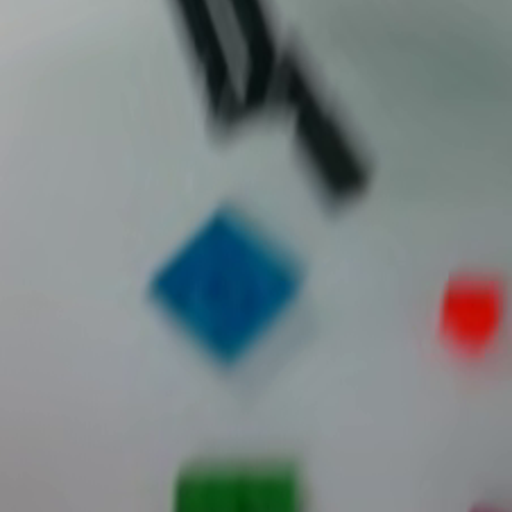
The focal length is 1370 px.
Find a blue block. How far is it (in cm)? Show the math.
Pixel: (227, 286)
Endpoints: (186, 327), (265, 244)
Size in the image = sqrt((265 - 186)^2 + (327 - 244)^2) = 115 px
True size: about 3.3 cm
Distance from the camera = focal length * true size / size in the image = 1370 * 3.3 / 115 = 39.3 cm
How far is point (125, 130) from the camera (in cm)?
42.5
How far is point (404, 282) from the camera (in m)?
0.400
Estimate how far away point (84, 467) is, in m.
0.380
